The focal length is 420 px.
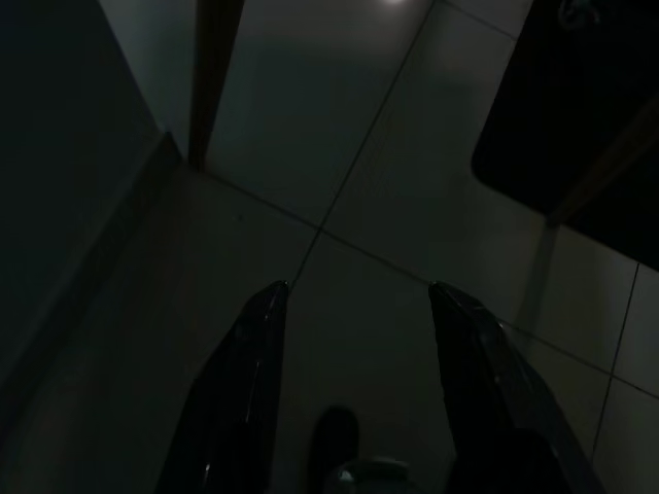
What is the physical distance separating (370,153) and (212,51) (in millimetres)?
381

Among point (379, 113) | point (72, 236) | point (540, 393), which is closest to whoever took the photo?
point (540, 393)

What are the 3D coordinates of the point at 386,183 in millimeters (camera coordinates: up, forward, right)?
(115, 782, 99)

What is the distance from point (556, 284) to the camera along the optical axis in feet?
2.626

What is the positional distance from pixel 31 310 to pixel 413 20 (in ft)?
2.833

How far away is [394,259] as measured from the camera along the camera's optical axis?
2.447ft

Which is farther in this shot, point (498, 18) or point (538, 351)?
point (498, 18)

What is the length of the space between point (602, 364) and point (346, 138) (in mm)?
638

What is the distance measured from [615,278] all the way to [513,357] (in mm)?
908

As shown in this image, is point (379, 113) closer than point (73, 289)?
No

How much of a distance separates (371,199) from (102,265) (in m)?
0.453

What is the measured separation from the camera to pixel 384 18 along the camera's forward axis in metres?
0.877

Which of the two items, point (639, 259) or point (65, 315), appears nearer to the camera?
point (65, 315)

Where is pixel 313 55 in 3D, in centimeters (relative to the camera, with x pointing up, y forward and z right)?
(37.9, 83.1, -4.0)

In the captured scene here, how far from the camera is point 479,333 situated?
0.271ft

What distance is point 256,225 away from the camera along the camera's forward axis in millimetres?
719

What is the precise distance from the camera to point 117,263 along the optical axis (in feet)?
2.184

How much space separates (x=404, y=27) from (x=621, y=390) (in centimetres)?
82.8

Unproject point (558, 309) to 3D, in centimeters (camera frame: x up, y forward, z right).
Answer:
(-12.0, 78.9, 42.5)

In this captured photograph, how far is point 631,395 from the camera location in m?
0.768

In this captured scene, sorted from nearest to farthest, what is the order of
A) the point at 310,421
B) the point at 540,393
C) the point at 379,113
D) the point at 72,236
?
the point at 540,393
the point at 72,236
the point at 310,421
the point at 379,113

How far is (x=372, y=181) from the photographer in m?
0.778

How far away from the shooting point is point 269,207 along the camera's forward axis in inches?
28.83
